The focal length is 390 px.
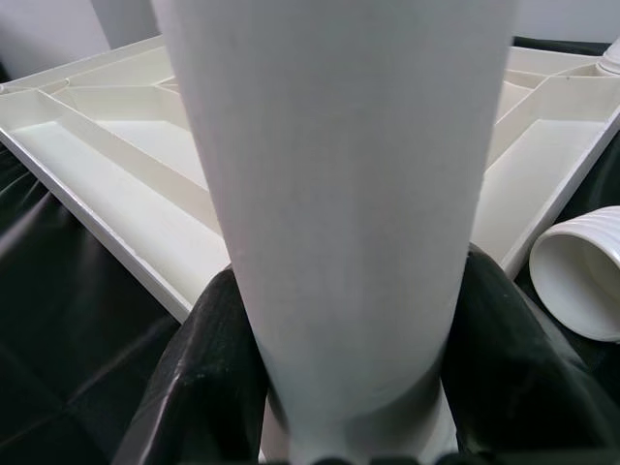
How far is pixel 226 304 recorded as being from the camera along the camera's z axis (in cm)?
6.4

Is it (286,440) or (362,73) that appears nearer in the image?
(362,73)

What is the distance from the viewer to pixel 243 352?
0.198 feet

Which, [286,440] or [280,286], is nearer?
[280,286]

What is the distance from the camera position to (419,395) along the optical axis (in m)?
0.066

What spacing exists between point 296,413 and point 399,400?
0.018 metres

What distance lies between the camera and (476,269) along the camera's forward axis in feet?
0.218

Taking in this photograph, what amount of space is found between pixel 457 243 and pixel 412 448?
0.142ft

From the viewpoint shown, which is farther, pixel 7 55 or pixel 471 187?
pixel 7 55

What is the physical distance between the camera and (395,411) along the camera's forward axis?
6.5cm

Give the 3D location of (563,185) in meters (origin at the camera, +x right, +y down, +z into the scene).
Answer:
(0.116, -0.019, 0.177)

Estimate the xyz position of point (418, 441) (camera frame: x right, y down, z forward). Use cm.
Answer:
(2.0, 4.0, 7.3)

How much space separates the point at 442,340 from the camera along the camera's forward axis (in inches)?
2.46

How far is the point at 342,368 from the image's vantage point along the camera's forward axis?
5.8 centimetres

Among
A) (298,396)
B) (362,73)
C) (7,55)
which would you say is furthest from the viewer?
(7,55)

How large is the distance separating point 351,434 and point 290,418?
0.037ft

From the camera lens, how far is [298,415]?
0.069 meters

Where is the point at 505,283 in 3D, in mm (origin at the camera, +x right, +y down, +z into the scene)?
(32, 9, 64)

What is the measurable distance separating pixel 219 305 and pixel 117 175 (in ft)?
0.724

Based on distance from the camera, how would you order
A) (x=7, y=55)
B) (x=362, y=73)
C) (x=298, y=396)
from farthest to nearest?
(x=7, y=55)
(x=298, y=396)
(x=362, y=73)

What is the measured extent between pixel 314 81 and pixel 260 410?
5.4 centimetres

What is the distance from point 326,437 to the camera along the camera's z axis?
0.069m
